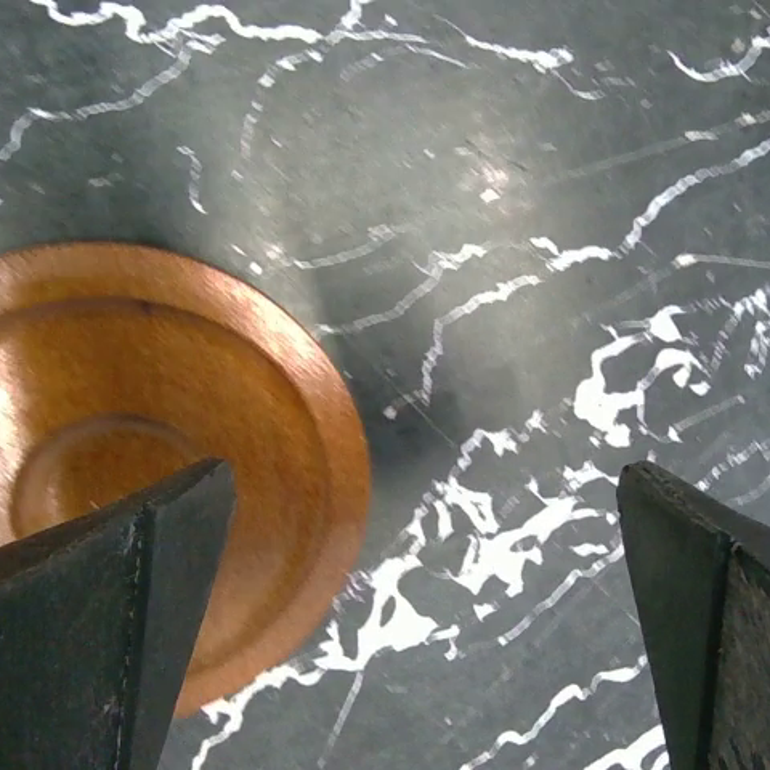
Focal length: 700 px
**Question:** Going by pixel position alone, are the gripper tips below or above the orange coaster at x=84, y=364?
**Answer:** In the frame, the gripper tips are below the orange coaster at x=84, y=364.

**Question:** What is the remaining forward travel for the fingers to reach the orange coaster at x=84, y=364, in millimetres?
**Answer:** 13 millimeters along the approach axis.

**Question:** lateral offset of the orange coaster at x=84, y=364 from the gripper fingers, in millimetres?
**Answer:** That's 68 millimeters to the left.

